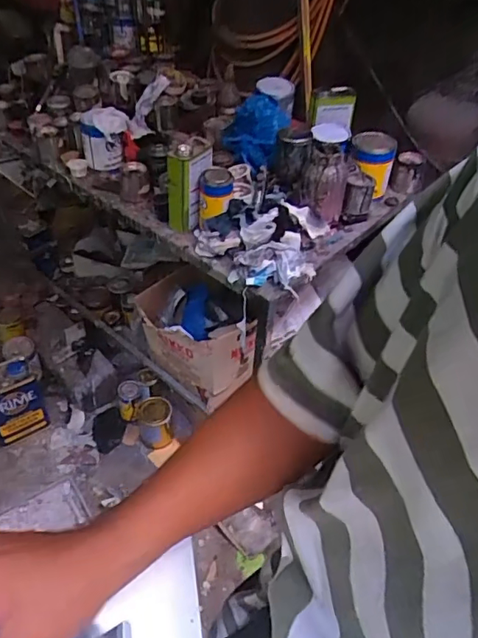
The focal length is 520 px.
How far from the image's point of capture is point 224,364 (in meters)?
1.358

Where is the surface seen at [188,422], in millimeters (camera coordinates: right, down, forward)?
(-162, 328, 1614)

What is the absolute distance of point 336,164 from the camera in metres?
1.117

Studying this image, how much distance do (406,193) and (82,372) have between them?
3.551 ft

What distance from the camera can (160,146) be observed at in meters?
1.249

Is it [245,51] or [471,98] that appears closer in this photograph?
[471,98]

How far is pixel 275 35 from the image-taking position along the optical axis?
1683mm

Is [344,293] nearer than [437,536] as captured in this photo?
No

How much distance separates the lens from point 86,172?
1.311 meters

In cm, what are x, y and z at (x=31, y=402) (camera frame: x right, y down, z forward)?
(-60.6, 24.3, 146.3)

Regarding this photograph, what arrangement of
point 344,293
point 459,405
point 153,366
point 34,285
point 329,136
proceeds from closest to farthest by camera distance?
point 459,405 < point 344,293 < point 329,136 < point 153,366 < point 34,285

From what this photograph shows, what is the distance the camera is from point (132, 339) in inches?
64.14

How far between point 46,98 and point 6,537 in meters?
1.434

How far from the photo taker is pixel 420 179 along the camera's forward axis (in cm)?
131.4

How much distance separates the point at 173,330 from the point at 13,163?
3.965 feet

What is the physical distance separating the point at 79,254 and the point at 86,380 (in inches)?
24.10

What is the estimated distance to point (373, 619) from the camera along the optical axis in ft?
0.900

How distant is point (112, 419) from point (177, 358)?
366 mm

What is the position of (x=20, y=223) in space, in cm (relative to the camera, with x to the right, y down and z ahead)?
(-90.3, -39.1, 208.2)

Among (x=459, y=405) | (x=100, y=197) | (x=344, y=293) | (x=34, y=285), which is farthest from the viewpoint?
(x=34, y=285)

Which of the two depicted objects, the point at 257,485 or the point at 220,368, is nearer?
the point at 257,485

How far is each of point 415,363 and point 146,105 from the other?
125.8 cm

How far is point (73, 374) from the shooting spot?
1.641m
